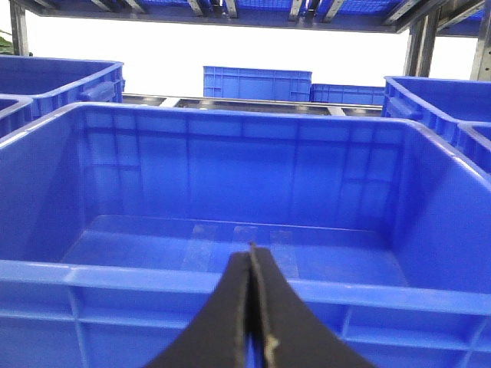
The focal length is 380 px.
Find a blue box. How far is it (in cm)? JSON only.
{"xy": [224, 82], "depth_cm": 147.5}
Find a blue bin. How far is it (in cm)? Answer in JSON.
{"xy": [130, 202], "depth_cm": 52.1}
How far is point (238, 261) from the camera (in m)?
0.104
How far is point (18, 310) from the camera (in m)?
0.199
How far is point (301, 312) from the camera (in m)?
0.079
